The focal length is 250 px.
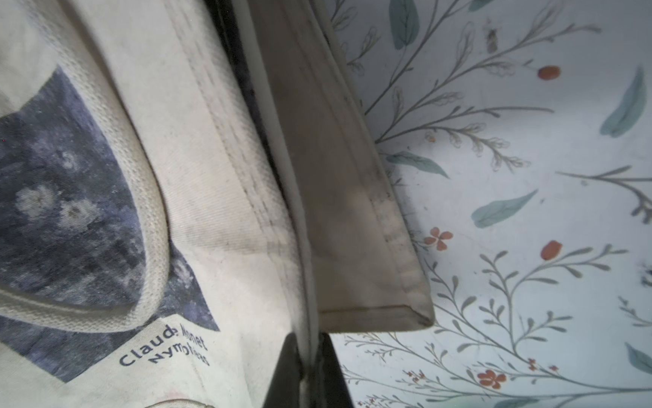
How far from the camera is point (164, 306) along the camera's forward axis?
0.533 feet

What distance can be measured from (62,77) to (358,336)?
0.756 feet

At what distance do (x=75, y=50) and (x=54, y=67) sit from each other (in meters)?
0.026

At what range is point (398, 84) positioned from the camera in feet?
0.450

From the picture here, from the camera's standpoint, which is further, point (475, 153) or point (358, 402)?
point (358, 402)

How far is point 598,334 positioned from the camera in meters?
0.151

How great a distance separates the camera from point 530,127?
0.127m

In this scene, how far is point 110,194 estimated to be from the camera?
13.1 centimetres

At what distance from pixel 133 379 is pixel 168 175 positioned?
0.193 metres

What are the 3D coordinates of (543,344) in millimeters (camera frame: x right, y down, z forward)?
(132, 80, 163)

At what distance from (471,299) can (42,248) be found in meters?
0.261

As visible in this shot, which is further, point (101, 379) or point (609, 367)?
point (101, 379)

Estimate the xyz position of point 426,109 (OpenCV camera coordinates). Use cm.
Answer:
(5.3, -4.7, 13.7)

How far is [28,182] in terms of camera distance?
124mm

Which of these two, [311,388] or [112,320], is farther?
[112,320]

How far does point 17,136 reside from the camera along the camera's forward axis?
11.5 cm

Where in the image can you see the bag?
(234, 214)

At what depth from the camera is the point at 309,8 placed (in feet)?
0.423
